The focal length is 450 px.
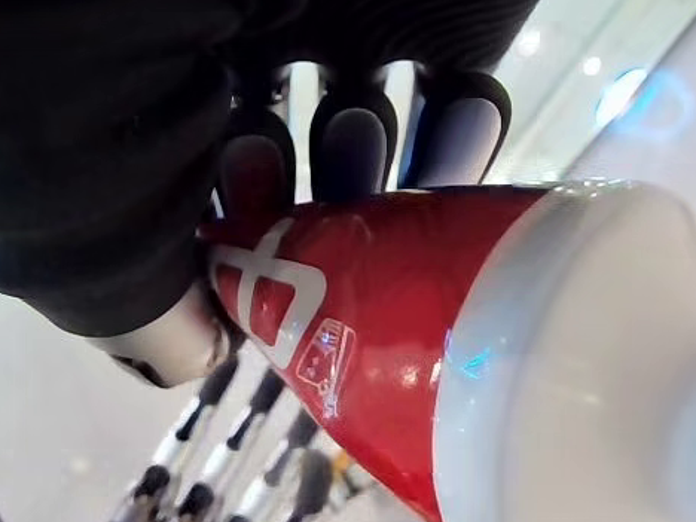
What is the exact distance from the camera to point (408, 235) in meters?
0.056

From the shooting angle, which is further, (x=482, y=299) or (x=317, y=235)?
(x=317, y=235)

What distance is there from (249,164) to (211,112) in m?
0.043

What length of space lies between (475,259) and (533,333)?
0.010 metres

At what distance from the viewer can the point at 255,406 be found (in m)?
0.243

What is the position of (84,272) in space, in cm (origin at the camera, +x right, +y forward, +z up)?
(-3.6, 6.1, -0.2)

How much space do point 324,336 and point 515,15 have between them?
61 millimetres

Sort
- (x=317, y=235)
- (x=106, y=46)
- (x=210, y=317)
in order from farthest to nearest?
1. (x=210, y=317)
2. (x=317, y=235)
3. (x=106, y=46)

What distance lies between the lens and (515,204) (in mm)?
49

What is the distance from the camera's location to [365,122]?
9.4 cm

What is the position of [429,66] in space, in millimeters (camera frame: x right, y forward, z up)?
(15, 81, 35)

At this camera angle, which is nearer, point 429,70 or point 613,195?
point 613,195

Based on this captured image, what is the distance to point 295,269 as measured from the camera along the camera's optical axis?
0.072 m

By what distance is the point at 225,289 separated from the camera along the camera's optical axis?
8.7cm

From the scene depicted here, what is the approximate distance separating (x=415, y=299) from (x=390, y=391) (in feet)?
0.037

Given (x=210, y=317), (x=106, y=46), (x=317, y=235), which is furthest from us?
(x=210, y=317)

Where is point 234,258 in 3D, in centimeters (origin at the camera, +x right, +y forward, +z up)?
(-2.2, 8.6, 0.1)

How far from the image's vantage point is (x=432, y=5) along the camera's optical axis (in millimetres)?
69

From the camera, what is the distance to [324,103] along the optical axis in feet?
0.290

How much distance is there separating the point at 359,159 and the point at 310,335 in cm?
4.9

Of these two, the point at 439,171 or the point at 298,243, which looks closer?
the point at 298,243

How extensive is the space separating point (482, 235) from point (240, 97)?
63 mm

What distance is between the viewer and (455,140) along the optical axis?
0.094m
